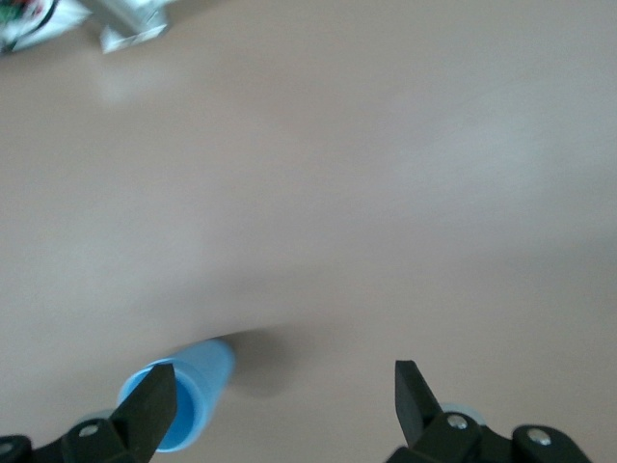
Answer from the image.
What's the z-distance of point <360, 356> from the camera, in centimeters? 45.1
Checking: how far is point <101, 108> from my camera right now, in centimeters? 47.4
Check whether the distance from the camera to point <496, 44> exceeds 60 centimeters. No
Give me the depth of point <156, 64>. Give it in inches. 18.2
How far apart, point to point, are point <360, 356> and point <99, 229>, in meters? 0.370
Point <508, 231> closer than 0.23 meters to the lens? No
